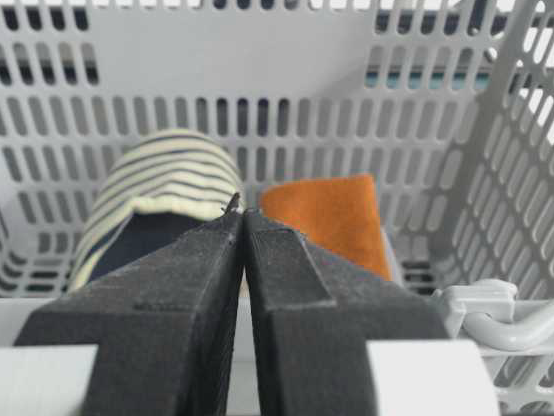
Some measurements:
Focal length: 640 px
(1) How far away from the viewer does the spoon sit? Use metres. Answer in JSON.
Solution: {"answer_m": null}
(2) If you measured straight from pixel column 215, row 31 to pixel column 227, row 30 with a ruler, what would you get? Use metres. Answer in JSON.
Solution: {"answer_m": 0.008}
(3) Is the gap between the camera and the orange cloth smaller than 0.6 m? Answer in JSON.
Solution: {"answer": true}
